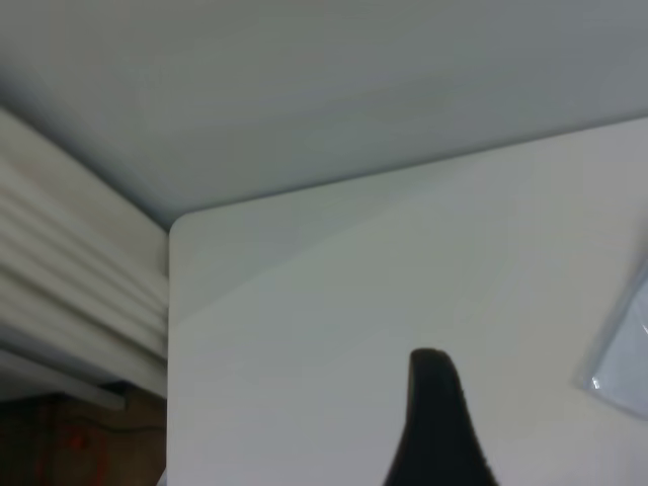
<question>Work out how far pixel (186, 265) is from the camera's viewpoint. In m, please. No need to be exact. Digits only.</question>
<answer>0.83</answer>
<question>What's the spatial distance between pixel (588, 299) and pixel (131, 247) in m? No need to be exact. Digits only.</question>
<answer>0.55</answer>
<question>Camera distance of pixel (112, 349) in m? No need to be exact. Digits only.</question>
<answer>0.81</answer>
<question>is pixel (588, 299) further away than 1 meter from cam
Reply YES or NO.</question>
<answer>NO</answer>
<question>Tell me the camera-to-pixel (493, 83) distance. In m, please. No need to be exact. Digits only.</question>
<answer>0.70</answer>
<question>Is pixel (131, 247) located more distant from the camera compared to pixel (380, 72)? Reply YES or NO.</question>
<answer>YES</answer>
